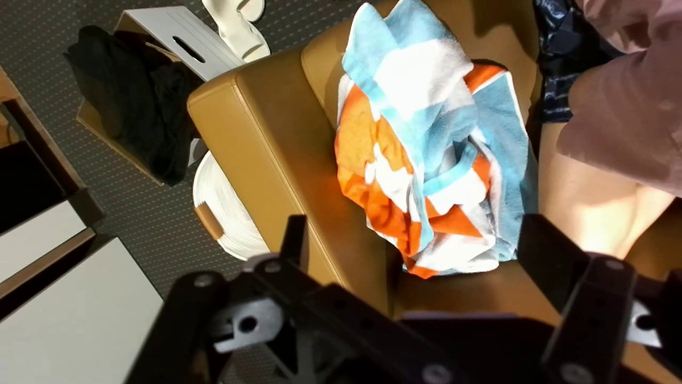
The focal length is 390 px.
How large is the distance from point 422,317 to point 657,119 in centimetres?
28.7

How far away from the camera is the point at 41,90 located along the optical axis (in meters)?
1.49

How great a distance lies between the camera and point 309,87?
77.5 cm

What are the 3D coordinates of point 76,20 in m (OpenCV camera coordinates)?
(-0.906, -0.586, 1.329)

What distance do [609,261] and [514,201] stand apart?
632 millimetres

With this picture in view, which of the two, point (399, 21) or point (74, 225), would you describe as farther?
point (74, 225)

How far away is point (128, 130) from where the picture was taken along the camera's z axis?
3.647 ft

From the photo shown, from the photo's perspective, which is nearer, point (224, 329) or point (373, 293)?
point (224, 329)

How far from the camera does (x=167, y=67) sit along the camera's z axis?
3.392ft

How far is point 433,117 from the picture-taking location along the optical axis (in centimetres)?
62.8

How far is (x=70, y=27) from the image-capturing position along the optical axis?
1.35 metres

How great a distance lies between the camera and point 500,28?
0.64 m

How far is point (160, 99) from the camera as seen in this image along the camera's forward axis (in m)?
1.07

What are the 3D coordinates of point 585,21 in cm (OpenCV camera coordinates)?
(33.7, -23.8, 54.4)

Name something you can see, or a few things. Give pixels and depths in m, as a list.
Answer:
- box (196, 40): 1.124 m
- towel (427, 149): 0.648 m
- armrest (266, 128): 0.577 m
- seat (469, 294): 0.735 m

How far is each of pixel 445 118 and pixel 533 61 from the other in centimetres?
18.7

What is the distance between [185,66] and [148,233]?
2.977ft
